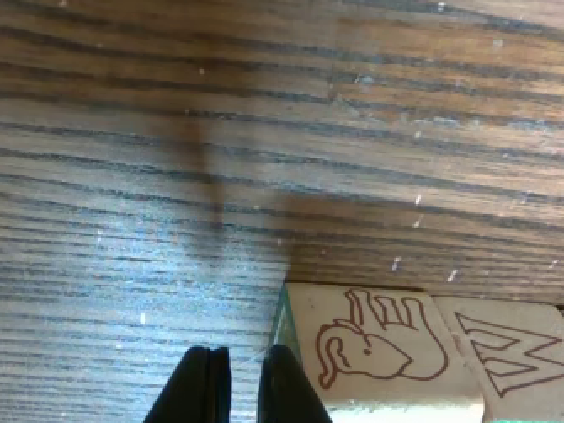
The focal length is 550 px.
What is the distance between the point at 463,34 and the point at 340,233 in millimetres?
42

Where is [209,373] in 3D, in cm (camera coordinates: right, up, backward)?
(-1.1, -2.5, -8.4)

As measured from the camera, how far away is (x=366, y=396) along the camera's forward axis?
0.300 ft

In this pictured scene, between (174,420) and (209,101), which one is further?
(209,101)

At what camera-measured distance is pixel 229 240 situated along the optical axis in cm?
10.6

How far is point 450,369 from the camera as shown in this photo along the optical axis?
100 mm

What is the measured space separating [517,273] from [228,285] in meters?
0.060

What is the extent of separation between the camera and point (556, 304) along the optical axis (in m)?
0.125

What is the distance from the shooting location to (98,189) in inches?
3.79

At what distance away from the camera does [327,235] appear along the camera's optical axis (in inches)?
4.25

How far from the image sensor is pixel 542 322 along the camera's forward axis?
0.119 metres

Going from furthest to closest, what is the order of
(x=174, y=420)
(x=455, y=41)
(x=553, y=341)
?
(x=553, y=341) → (x=455, y=41) → (x=174, y=420)

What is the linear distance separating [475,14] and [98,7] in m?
0.059

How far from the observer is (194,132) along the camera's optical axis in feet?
0.303

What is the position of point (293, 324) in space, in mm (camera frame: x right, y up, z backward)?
(2, -21, -103)

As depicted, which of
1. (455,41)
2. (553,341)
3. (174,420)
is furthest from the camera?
(553,341)

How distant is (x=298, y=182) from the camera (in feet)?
0.330

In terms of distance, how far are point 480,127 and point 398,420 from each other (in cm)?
5.2

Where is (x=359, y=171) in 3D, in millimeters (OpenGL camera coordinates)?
(14, 7, -101)

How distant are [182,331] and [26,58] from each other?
0.064 m

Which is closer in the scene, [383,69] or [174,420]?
[174,420]

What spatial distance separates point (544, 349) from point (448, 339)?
0.067ft
